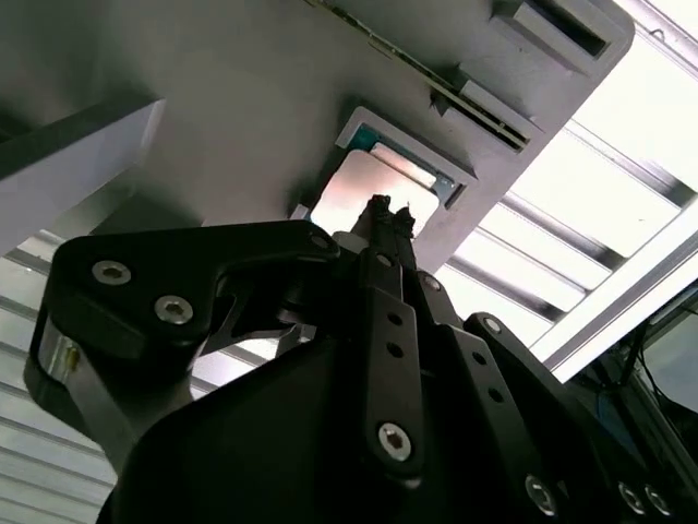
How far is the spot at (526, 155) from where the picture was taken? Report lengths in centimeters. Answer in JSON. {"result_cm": 17.7}
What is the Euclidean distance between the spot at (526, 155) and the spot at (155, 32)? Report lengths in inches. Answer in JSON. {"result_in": 6.0}
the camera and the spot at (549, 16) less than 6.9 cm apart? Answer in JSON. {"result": false}
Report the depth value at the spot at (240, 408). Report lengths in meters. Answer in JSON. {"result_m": 0.065}
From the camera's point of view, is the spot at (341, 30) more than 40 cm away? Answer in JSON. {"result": false}
